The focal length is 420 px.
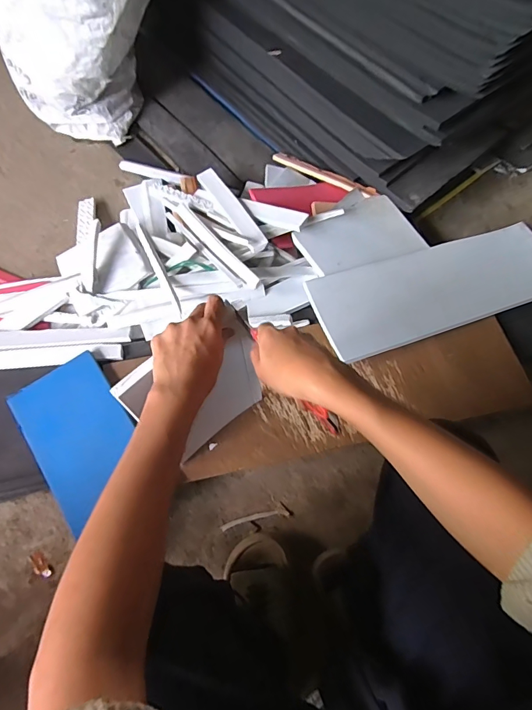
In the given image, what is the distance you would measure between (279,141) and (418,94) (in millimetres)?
416

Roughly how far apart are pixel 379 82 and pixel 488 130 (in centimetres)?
29.1

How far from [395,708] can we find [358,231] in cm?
72.6

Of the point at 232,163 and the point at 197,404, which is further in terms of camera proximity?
the point at 232,163

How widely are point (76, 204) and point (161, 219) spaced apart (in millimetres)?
236

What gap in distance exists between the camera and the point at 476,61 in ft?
1.98

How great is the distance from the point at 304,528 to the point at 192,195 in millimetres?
686

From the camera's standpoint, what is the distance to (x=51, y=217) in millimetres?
957

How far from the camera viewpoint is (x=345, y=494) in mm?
704

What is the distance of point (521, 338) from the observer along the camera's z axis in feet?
2.50

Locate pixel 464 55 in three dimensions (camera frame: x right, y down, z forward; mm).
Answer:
(286, -431, 610)

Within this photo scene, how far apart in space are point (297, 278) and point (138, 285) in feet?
0.96

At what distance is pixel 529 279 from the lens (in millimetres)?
788

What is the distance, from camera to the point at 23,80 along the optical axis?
94.4cm

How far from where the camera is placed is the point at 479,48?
1.941 ft

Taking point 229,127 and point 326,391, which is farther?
point 229,127

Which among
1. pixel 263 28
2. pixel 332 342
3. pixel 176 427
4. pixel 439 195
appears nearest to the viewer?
pixel 176 427

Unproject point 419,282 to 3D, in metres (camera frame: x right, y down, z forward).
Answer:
(0.290, -0.136, 0.792)

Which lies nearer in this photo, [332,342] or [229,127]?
[332,342]

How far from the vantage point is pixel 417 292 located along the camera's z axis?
78.7 centimetres

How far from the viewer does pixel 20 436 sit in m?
0.69

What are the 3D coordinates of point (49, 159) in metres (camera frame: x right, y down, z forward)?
(-0.515, -0.466, 1.032)

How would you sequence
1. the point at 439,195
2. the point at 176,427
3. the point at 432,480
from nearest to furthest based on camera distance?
the point at 432,480 → the point at 176,427 → the point at 439,195
